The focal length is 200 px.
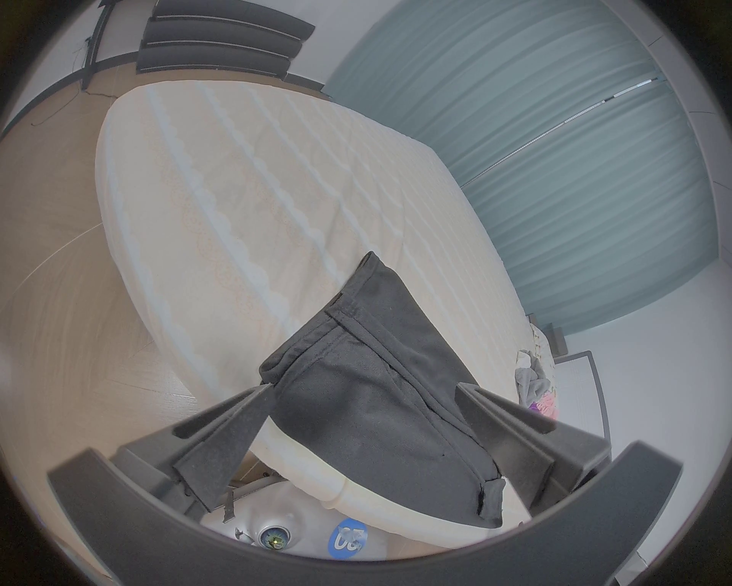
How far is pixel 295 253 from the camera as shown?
180mm

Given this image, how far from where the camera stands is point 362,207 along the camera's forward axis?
283mm

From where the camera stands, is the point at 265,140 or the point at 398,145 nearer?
the point at 265,140

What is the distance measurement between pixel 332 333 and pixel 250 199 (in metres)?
0.15

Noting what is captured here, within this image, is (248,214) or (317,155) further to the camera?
(317,155)

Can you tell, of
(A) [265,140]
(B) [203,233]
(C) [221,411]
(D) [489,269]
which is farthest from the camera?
(D) [489,269]

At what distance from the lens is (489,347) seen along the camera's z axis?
45.1 cm

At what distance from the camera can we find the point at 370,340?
0.19 m

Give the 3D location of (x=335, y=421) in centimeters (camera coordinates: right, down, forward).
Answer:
(-2.4, 10.5, 14.4)

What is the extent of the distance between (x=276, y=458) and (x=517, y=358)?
829mm

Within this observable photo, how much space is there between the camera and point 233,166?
6.32 inches

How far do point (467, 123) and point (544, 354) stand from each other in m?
1.74

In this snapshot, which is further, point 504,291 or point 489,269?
point 504,291

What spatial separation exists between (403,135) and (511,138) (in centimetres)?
101.9

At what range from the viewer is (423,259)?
0.35 m

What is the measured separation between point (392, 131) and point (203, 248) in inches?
32.80

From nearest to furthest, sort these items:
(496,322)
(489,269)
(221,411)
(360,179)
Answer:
(221,411), (360,179), (496,322), (489,269)

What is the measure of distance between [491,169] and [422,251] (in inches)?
57.10

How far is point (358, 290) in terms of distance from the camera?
208 mm

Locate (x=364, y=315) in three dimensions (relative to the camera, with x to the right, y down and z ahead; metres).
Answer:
(-0.001, 0.022, 0.190)

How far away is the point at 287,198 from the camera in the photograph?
195 mm

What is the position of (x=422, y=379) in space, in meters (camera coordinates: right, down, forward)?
(0.070, 0.104, 0.224)

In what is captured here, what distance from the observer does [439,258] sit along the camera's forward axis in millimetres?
409
